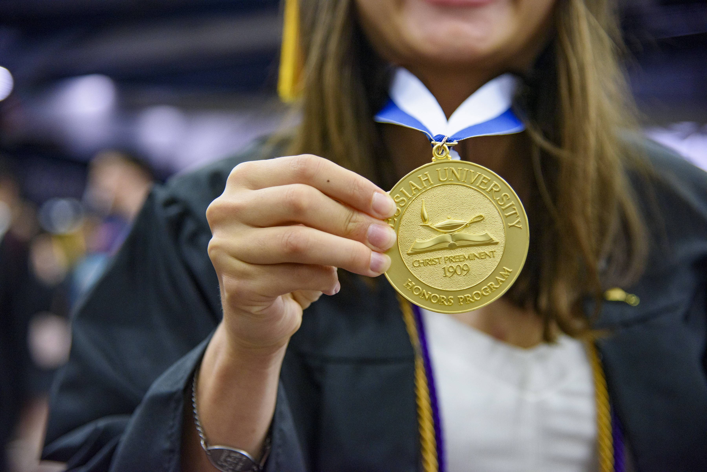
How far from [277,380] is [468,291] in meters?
0.35

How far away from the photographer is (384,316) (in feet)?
3.68

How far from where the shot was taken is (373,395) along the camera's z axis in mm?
1051

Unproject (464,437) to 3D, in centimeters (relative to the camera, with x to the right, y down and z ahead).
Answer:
(23, 42, 108)

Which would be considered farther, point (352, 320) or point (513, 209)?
point (352, 320)

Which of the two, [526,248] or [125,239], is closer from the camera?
[526,248]

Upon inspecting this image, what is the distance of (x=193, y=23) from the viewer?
23.2 ft

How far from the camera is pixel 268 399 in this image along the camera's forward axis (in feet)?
2.74

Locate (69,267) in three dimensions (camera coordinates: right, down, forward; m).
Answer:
(-3.17, 0.35, 5.80)

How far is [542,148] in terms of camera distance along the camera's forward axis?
1185mm

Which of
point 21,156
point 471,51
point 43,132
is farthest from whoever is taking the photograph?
point 21,156

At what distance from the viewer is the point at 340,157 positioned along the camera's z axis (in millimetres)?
1099

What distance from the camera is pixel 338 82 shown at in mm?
1151

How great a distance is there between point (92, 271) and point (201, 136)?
524 cm

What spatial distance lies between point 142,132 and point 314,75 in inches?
334

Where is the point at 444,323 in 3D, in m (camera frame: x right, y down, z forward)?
(0.21, 0.20, 1.17)

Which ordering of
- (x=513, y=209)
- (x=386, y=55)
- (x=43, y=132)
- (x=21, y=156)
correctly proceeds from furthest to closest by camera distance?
(x=21, y=156) > (x=43, y=132) > (x=386, y=55) > (x=513, y=209)

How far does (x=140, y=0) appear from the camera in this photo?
629cm

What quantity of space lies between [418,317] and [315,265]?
1.68 feet

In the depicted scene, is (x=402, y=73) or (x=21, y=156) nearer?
(x=402, y=73)

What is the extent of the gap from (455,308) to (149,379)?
65cm

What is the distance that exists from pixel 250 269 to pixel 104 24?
26.1 ft

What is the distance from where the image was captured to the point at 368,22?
111 cm
